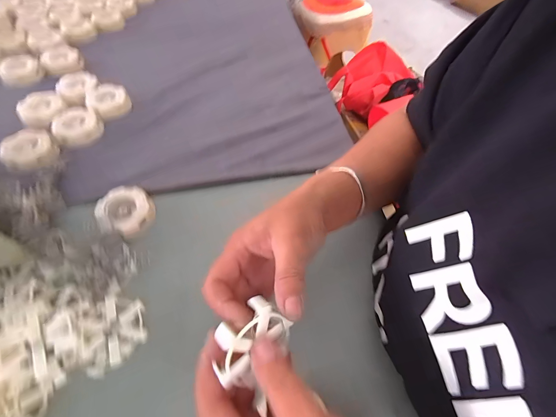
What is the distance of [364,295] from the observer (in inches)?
13.68

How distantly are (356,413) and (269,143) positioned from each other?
1.143ft

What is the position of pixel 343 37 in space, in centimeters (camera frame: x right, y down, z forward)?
(27.5, -72.2, 119.5)

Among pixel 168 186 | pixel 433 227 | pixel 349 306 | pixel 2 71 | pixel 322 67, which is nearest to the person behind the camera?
pixel 433 227

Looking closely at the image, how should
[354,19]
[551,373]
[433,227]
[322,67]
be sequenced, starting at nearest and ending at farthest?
1. [551,373]
2. [433,227]
3. [354,19]
4. [322,67]

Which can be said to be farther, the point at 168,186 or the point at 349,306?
the point at 168,186

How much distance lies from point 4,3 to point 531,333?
960 millimetres

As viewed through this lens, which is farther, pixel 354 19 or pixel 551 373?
pixel 354 19

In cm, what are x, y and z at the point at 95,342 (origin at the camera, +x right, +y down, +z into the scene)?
(-16.6, 12.2, 27.4)

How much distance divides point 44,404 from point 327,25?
52.14 inches

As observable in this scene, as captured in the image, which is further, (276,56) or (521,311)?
(276,56)

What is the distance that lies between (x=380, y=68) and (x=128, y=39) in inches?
27.61

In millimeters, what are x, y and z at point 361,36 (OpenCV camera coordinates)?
(360, -737, 1213)

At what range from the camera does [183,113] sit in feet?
1.565

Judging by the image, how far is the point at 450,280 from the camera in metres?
0.211

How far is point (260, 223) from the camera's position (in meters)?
0.253

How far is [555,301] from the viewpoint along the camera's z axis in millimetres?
161

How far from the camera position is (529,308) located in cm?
17.4

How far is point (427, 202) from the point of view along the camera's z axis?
0.263 metres

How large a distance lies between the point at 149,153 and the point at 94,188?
84 mm

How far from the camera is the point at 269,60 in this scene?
0.566m

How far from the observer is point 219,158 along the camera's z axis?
1.389 feet

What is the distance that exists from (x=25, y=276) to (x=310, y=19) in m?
1.242
